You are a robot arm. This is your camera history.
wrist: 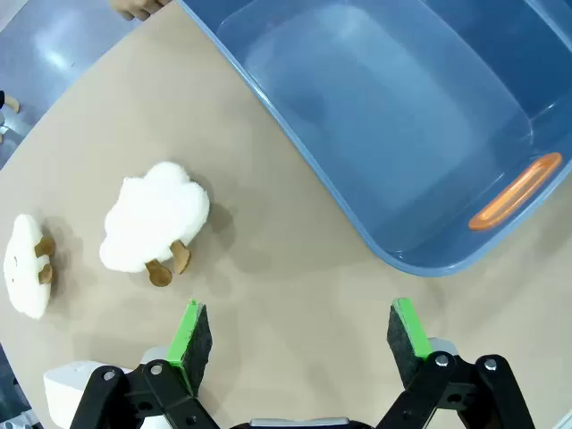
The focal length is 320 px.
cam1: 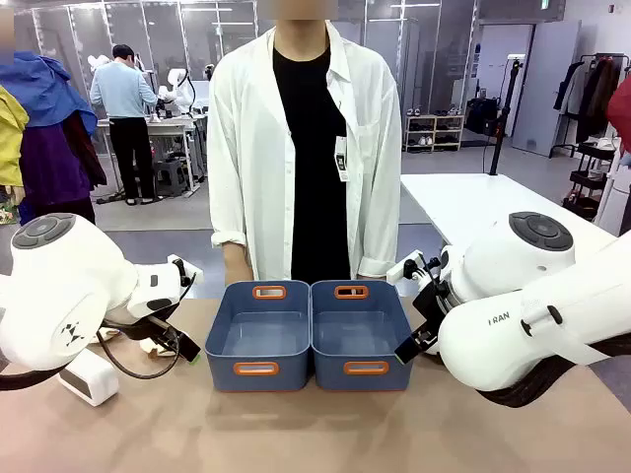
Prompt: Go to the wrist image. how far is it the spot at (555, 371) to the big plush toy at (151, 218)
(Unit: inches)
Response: 15.1 inches.

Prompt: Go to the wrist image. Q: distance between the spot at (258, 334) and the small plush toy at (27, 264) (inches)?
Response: 9.5 inches.

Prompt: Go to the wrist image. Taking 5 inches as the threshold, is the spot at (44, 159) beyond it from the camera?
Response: Yes.

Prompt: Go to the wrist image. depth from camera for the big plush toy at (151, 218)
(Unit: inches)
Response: 9.2 inches.

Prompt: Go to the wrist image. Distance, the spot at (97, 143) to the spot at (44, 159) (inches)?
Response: 3.6 inches.

